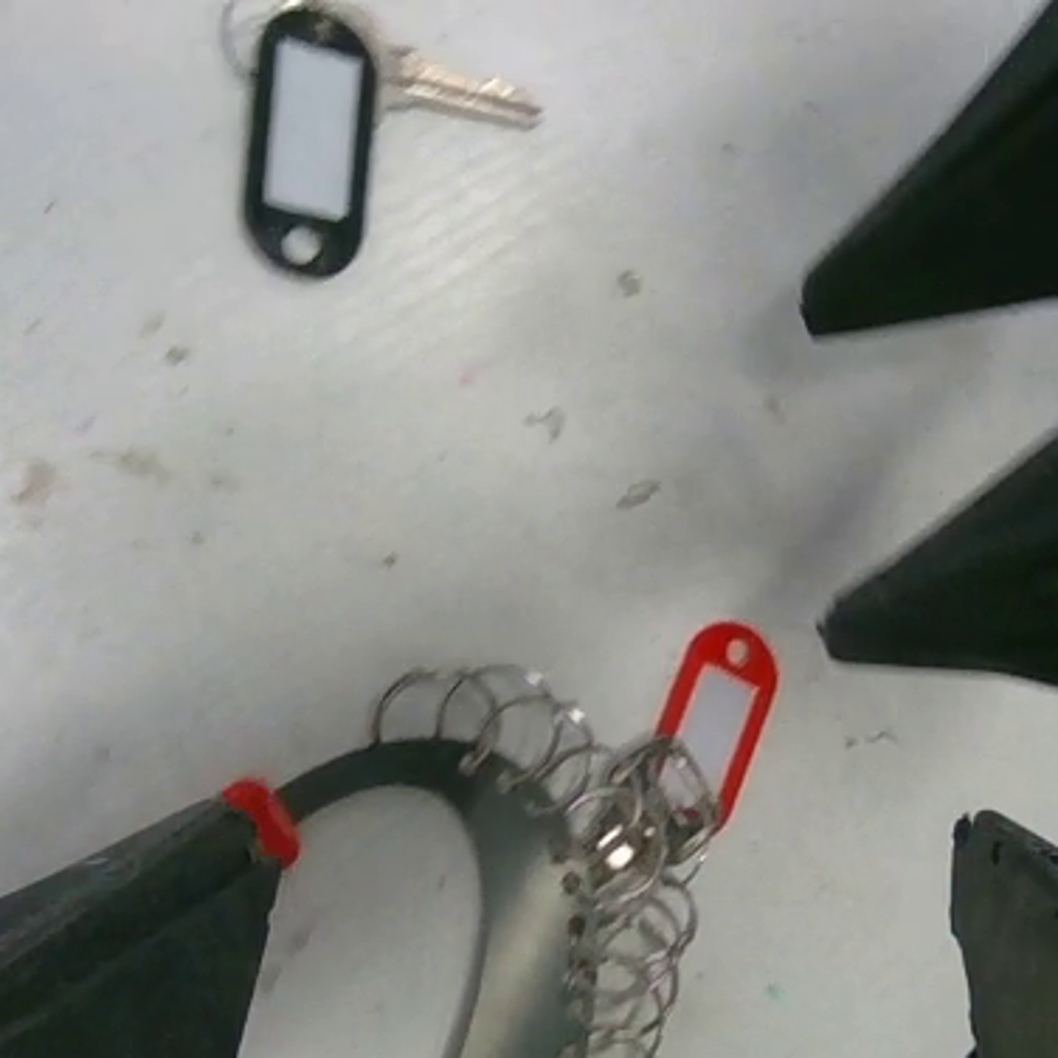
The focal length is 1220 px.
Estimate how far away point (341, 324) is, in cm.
22.4
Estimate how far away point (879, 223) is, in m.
0.215
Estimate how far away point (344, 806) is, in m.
0.220
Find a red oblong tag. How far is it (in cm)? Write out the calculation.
Pixel: (721, 702)
Endpoints: (696, 765), (748, 625)
Span in pixels = sqrt((748 - 696)^2 + (765 - 625)^2) = 149 px
True span: about 3.3 cm
Depth = focal length * true span / span in pixels = 1220 * 3.3 / 149 = 27.0 cm
